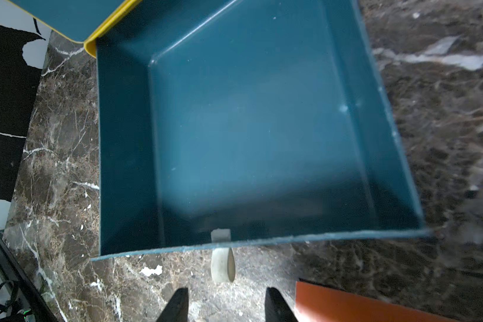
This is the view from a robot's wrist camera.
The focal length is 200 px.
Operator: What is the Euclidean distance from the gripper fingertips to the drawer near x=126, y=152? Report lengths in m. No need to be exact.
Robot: 0.14 m
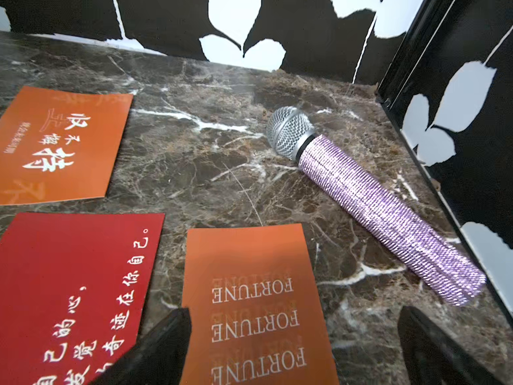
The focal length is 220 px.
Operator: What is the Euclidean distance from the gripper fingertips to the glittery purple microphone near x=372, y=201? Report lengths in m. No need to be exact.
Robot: 0.15 m
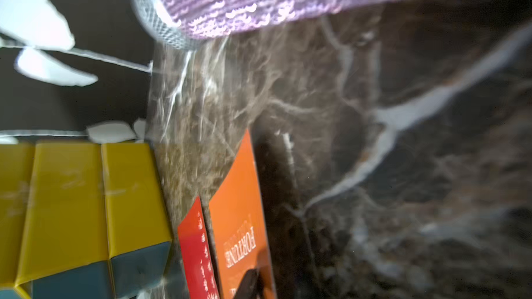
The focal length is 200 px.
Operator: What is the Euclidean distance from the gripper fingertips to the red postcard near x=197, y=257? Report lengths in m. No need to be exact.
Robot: 0.15 m
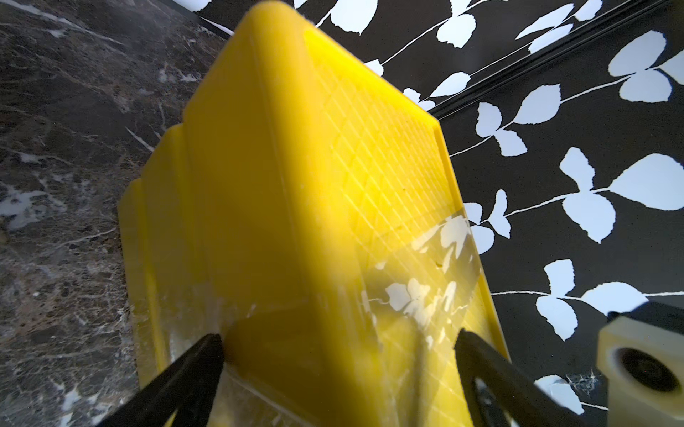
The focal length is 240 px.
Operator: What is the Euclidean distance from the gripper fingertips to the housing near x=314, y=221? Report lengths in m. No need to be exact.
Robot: 0.06 m
